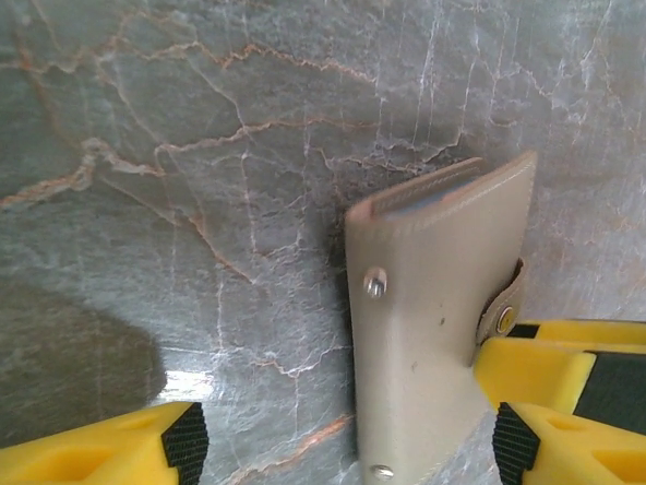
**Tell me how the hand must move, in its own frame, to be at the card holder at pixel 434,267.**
2.2 centimeters to the right, 2.2 centimeters up and 3.2 centimeters forward

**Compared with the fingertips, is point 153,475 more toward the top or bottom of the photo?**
bottom

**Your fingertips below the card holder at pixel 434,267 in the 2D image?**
yep

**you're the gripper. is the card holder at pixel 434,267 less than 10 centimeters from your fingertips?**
yep

